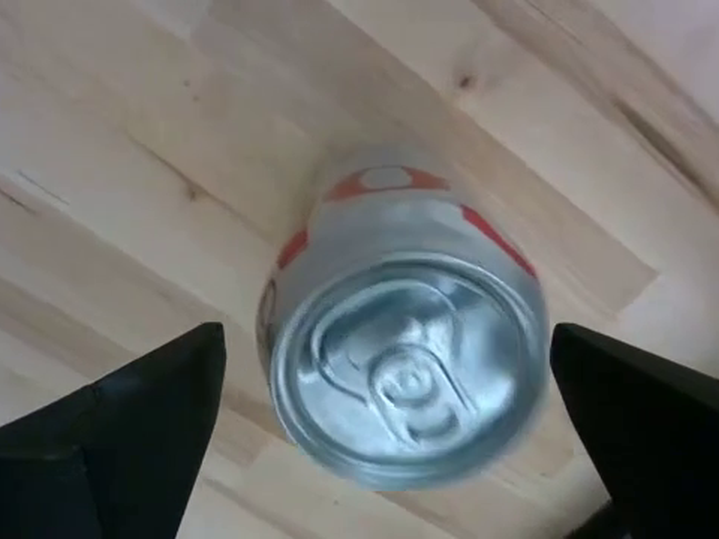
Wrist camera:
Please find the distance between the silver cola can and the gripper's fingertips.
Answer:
0.8 inches
